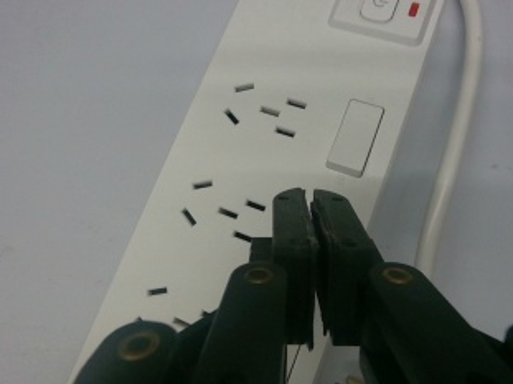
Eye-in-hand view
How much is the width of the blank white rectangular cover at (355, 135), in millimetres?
Roughly 14 millimetres.
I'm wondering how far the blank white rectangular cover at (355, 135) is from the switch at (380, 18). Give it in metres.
They're about 0.051 metres apart.
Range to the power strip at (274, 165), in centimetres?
Estimated at 13.9 centimetres.
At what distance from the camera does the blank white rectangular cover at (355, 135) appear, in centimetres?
That's 13.5 centimetres.
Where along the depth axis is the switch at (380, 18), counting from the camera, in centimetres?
Maybe 14.3 centimetres.
